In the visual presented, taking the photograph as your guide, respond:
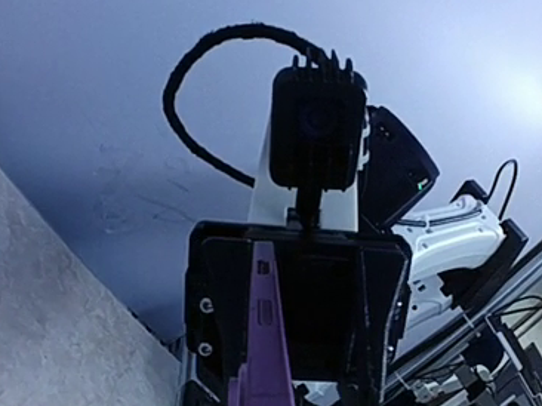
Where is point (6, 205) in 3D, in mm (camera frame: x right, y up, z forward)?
(-314, -6, 570)

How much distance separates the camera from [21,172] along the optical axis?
697 millimetres

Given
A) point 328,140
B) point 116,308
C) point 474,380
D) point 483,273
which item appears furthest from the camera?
point 474,380

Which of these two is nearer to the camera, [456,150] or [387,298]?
[387,298]

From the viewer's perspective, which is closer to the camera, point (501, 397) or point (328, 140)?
point (328, 140)

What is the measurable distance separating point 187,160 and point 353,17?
304 mm

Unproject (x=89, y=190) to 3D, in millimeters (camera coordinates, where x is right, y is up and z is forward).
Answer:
(-257, 16, 714)

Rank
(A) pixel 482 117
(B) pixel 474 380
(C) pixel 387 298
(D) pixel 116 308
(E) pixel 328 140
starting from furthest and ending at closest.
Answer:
(B) pixel 474 380 → (A) pixel 482 117 → (D) pixel 116 308 → (C) pixel 387 298 → (E) pixel 328 140

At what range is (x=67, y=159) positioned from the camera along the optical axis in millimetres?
699

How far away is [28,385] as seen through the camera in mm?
407

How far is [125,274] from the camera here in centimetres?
75.1

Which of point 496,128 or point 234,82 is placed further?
point 496,128

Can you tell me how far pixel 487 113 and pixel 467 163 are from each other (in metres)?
0.083

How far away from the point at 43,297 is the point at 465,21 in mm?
667

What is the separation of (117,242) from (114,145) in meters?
0.141

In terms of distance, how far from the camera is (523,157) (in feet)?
2.497

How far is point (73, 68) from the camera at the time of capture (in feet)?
2.189

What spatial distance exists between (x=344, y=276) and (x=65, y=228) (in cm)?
61.0

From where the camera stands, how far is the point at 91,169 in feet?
2.318

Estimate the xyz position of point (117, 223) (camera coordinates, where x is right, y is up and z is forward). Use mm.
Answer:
(-219, -30, 730)

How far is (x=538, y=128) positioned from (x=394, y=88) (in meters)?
0.256

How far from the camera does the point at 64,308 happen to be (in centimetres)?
54.3

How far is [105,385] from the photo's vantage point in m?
0.511
